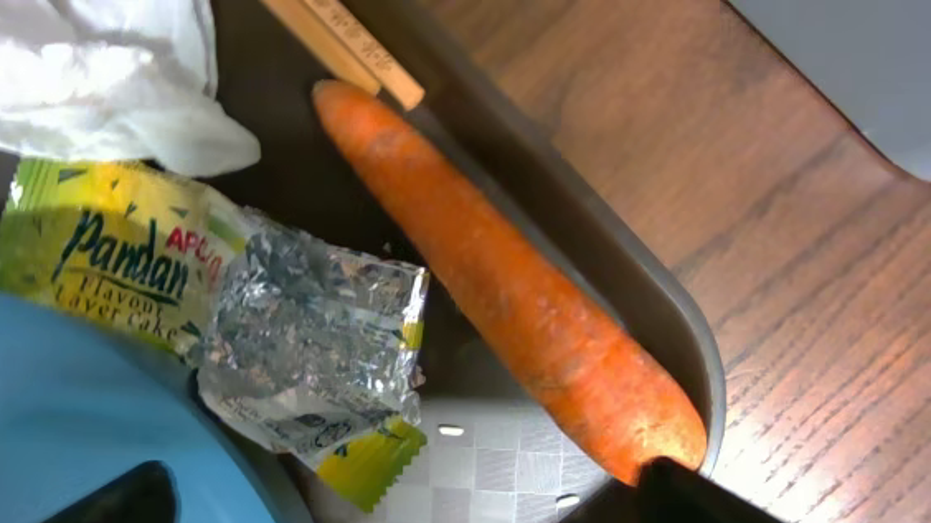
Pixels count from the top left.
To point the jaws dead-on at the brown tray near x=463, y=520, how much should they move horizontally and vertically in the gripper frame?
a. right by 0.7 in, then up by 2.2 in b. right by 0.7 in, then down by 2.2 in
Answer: b.
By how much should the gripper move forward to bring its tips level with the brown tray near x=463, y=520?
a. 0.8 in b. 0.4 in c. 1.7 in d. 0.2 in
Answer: c.
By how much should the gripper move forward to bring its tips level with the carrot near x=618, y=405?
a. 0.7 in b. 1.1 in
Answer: b.
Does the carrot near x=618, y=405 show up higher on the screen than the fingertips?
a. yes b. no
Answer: a.
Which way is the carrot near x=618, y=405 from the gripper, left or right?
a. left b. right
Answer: b.
